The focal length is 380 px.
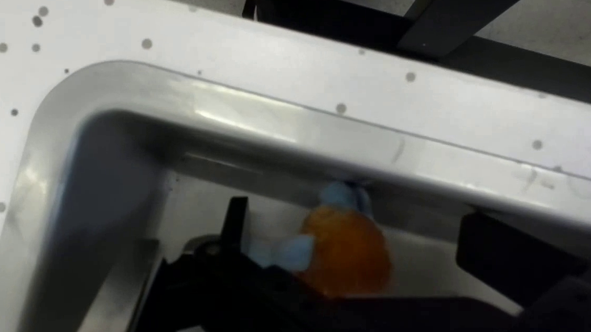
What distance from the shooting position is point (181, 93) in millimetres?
113

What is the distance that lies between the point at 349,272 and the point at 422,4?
46.7 cm

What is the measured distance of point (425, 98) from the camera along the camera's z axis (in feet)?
0.375

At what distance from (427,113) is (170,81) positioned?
7.7 centimetres

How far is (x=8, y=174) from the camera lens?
0.380ft

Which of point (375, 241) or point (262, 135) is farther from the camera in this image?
point (375, 241)

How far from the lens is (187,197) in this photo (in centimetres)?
18.4

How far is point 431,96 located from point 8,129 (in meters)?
0.128

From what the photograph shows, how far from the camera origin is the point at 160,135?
5.96 inches

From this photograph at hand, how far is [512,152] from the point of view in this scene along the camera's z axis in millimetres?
114

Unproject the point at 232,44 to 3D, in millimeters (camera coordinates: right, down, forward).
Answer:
(-19, -36, 114)

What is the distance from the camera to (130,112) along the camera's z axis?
0.116 meters

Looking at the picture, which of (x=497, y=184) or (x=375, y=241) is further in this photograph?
(x=375, y=241)

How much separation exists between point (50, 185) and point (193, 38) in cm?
6.2

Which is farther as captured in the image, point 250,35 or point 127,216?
point 127,216

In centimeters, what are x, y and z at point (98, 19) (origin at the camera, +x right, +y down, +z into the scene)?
(-5.9, -4.4, 11.5)

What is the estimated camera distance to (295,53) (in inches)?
4.50
